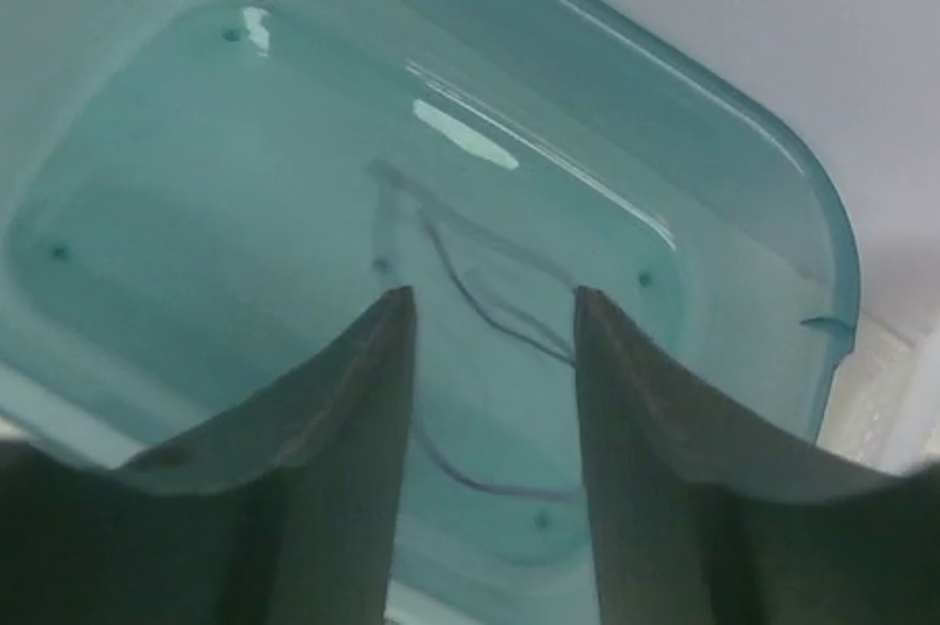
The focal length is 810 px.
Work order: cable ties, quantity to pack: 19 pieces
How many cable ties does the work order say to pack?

The work order says to pack 19 pieces.

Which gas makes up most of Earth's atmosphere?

Nitrogen

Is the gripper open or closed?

It is open.

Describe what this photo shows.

A gripper with two dark fingers is held over a shiny teal plastic bin. Thin, dark, curved lines that look like a strand or cord can be seen in the bin, and the surface around it is pale.

From fingertips to the teal bin at 742,170, what's the distance (centimeters)? No need to be exact. Return JSON.

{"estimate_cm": 26}

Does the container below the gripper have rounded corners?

Yes, it does.

